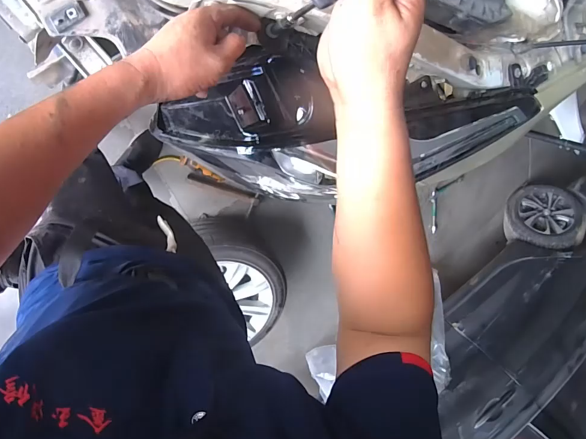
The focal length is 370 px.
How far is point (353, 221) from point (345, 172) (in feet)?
0.135

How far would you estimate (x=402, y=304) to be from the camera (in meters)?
0.319

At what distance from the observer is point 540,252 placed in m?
1.856

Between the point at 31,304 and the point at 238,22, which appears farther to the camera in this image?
the point at 31,304

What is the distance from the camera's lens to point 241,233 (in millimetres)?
1535

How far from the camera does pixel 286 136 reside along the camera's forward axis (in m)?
0.434

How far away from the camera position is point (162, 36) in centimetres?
28.0

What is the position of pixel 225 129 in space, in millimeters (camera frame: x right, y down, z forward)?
(-81, -111, 437)

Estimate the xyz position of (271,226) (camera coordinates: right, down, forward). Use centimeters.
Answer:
(-9.7, 3.1, 164.4)

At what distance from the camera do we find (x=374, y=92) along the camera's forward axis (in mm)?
241

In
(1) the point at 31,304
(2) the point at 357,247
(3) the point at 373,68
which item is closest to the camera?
(3) the point at 373,68

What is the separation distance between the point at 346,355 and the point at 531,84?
0.518m

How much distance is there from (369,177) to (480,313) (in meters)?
1.847

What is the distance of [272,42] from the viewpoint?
1.243 feet

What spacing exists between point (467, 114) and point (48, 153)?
1.647 ft

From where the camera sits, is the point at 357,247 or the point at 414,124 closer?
the point at 357,247

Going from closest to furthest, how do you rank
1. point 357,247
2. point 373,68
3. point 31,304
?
point 373,68
point 357,247
point 31,304

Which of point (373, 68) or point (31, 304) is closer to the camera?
point (373, 68)

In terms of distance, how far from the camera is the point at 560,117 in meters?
2.341

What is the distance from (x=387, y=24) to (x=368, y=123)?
3.07 inches

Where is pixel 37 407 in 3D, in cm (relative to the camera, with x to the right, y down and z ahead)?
(-13.1, 10.2, 14.1)

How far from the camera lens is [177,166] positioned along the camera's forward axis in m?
1.304

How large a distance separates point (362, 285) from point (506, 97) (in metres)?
0.398
